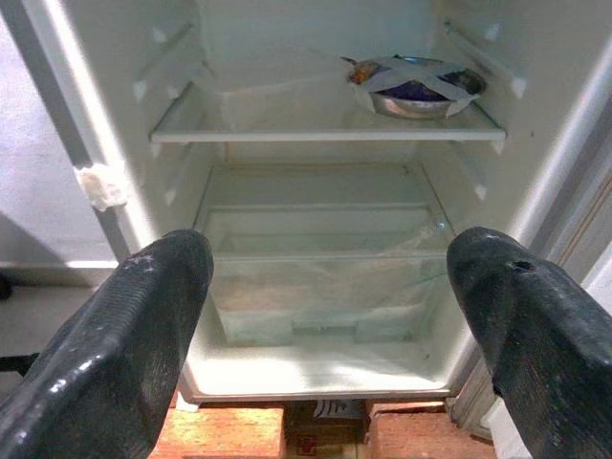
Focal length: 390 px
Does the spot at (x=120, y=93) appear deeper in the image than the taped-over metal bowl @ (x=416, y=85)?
no
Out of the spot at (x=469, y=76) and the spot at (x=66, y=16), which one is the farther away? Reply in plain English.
Depth comparison of the spot at (x=469, y=76) and the spot at (x=66, y=16): the farther is the spot at (x=469, y=76).
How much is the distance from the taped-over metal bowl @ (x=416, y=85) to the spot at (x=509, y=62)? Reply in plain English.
The taped-over metal bowl @ (x=416, y=85) and the spot at (x=509, y=62) sit about 9.3 centimetres from each other.
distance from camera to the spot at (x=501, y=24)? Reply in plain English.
Along the camera's viewing axis, the spot at (x=501, y=24) is 40.9 centimetres out.
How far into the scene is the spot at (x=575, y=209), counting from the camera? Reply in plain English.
The z-distance from the camera to the spot at (x=575, y=209) is 33.6 centimetres.
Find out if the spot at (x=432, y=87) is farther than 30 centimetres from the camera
yes
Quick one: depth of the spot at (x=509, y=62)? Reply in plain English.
Measured from the camera, the spot at (x=509, y=62) is 39.7 centimetres away.
